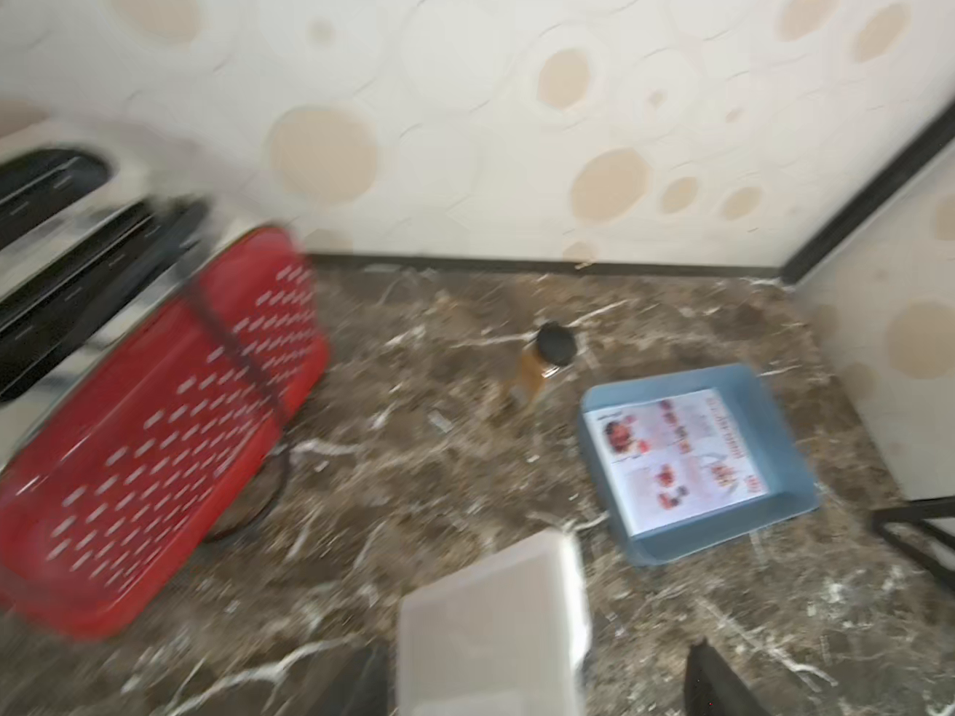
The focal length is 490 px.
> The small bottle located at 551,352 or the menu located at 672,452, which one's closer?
The small bottle is closest.
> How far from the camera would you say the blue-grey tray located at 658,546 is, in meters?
0.516m from the camera.
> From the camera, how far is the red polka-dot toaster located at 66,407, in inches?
Looks like 9.1in.
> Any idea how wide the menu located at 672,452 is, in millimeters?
roughly 136mm
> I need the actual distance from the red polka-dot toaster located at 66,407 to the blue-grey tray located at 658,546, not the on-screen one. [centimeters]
I'd say 47.6cm.
